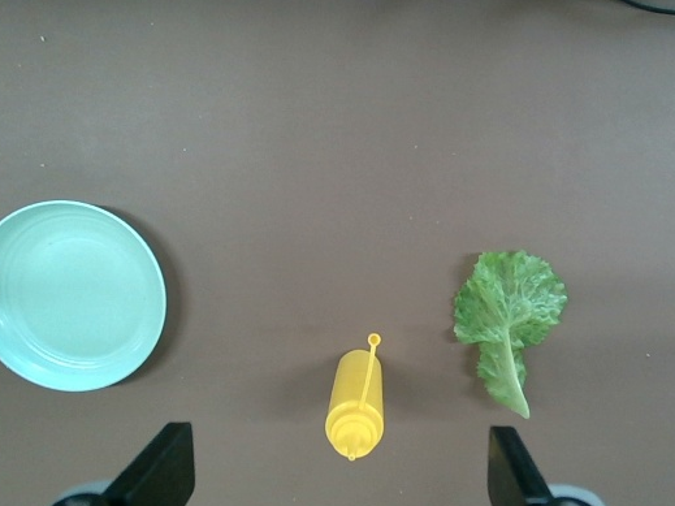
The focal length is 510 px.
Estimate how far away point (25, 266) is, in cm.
52.2
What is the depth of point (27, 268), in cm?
52.3
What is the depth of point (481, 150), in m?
0.522
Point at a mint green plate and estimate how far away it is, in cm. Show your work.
Pixel: (68, 298)
Opposite edges: (26, 377), (109, 212)
Apparent size = √((109 - 26)² + (377 - 212)²) = 185 px
Physical size ≈ 19.8 cm
Distance = focal length · physical size / apparent size = 510 · 19.8 / 185 = 54.6 cm
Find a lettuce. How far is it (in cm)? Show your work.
Pixel: (510, 303)
Opposite edges: (484, 382), (525, 253)
Apparent size = √((525 - 484)² + (382 - 253)²) = 135 px
Physical size ≈ 14.3 cm
Distance = focal length · physical size / apparent size = 510 · 14.3 / 135 = 54.0 cm
